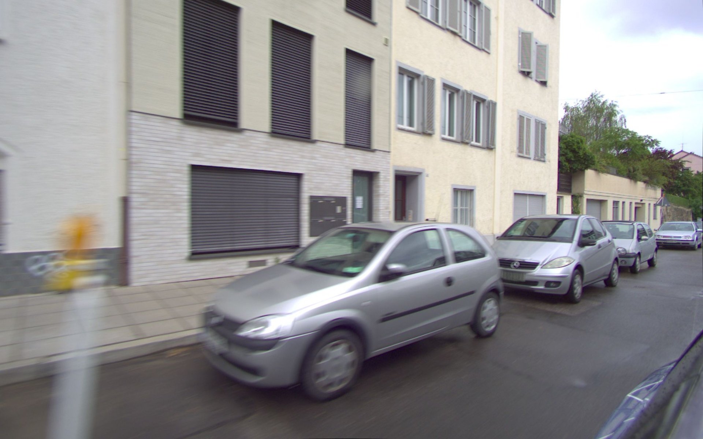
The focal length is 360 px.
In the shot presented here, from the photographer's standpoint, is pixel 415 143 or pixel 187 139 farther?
pixel 415 143

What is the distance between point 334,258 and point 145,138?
12.9 feet

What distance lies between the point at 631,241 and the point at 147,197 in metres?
12.1

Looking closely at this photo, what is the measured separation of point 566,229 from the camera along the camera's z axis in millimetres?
7404

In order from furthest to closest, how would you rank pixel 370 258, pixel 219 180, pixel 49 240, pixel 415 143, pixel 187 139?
pixel 415 143 > pixel 219 180 > pixel 187 139 > pixel 49 240 > pixel 370 258

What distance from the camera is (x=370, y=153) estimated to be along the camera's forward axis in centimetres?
956

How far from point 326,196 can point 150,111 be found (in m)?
3.95

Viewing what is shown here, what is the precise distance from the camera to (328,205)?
28.3ft

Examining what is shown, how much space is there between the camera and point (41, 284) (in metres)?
5.50

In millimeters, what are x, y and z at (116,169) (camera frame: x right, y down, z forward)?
(-3850, -744, 6067)

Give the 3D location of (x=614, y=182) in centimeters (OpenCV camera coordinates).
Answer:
(1808, -213, 2451)

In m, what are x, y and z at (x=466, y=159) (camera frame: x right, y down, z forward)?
(4.25, -1.90, 12.94)

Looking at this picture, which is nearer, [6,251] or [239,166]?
[6,251]

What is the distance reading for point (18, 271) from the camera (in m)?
5.31

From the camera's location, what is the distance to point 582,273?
649 cm

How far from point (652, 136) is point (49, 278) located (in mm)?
35242

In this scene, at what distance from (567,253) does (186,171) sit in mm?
6968

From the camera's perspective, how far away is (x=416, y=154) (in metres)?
11.1

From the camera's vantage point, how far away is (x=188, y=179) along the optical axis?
6.73 metres

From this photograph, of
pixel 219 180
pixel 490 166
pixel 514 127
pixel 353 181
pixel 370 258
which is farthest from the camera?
pixel 514 127

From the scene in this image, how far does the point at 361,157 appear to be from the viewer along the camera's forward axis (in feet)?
30.6

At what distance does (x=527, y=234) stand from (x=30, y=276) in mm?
8479

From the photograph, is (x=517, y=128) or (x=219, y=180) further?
(x=517, y=128)
